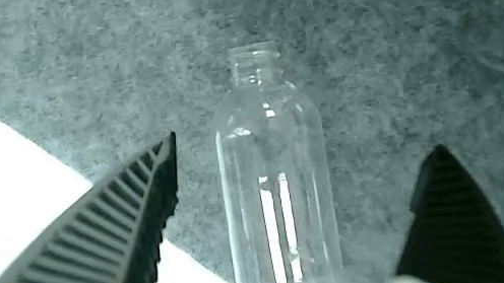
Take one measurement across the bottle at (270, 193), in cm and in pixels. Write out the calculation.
Actual size ≈ 4.9 cm
Edges: (225, 200), (330, 185)
Apparent size = √((330 - 225)² + (200 - 185)²) = 106 px
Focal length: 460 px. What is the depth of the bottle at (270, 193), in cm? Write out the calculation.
Depth = focal length × actual size / apparent size = 460 × 4.9 / 106 = 21.3 cm
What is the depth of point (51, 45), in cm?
22.4
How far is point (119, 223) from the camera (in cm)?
9.2
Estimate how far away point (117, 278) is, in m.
0.08
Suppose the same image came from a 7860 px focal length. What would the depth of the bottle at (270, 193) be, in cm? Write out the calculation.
Depth = focal length × actual size / apparent size = 7860 × 4.9 / 106 = 363.3 cm
